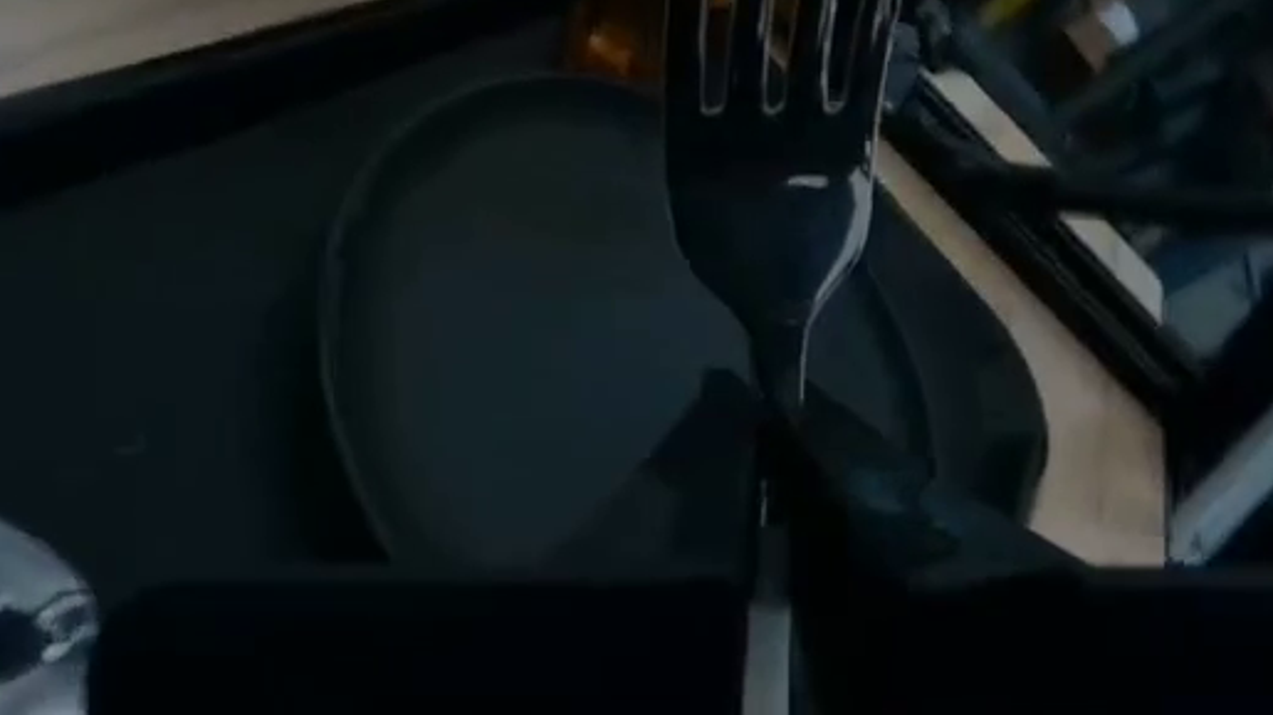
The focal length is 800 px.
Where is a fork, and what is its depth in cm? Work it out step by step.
Location: (769, 149)
Endpoints: (666, 87), (878, 123)
Apparent size = sqrt((878 - 666)^2 + (123 - 87)^2) = 215 px
Physical size: about 2.8 cm
Depth = focal length * physical size / apparent size = 800 * 2.8 / 215 = 10.4 cm
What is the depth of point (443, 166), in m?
0.281
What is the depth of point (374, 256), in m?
0.251
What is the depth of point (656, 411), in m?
0.293
